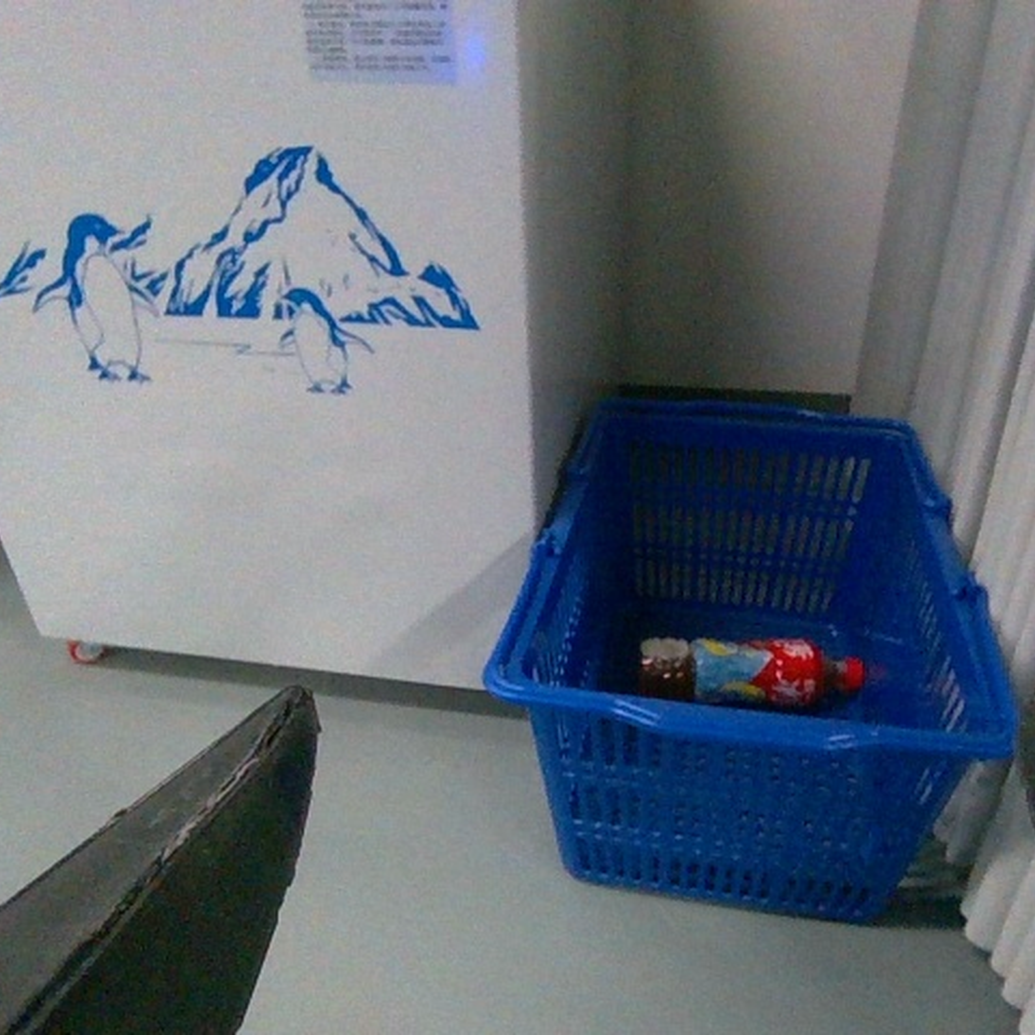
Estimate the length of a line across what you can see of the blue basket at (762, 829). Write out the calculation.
True span: about 33.6 cm
Opposite edges: (510, 617), (1009, 693)
Span in pixels = sqrt((1009 - 510)^2 + (693 - 617)^2) = 505 px
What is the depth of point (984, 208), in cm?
67.2
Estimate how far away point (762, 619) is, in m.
0.965
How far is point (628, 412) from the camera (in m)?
0.882
